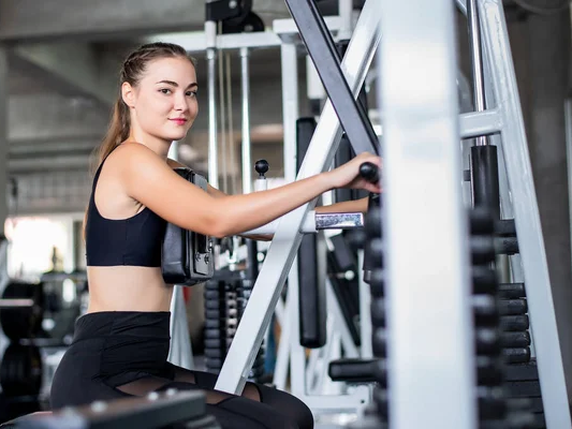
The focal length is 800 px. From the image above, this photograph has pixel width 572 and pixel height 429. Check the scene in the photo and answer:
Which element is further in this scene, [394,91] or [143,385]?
[143,385]

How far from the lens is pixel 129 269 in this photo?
1507 mm

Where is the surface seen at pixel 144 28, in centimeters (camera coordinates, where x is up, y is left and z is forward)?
(148, 112, 640)

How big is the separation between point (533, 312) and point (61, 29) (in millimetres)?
5857

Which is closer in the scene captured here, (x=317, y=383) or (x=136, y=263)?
(x=136, y=263)

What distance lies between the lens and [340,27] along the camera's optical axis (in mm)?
2788

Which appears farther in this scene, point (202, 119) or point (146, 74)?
point (202, 119)

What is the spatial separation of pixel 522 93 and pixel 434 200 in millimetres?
5290

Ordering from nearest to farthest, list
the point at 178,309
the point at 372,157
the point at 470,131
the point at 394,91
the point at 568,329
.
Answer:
the point at 394,91 < the point at 372,157 < the point at 470,131 < the point at 178,309 < the point at 568,329

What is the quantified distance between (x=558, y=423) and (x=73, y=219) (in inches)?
551

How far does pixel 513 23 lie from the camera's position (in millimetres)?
6102

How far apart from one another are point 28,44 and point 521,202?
6259 mm

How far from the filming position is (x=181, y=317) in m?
2.46

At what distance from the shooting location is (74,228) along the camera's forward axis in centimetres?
1481

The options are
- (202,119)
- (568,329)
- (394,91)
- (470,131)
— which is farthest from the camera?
(202,119)

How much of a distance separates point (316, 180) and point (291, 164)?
1.68 meters

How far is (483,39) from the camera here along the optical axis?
62.3 inches

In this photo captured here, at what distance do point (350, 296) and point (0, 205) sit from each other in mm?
3849

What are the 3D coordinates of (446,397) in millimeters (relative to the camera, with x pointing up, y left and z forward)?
(-193, -170, 849)

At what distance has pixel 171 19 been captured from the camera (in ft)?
20.5

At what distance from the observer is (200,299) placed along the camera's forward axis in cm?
1126

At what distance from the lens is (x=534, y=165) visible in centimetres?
569

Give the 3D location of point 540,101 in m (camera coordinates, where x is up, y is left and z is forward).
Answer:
(0.80, -1.81, 5.70)
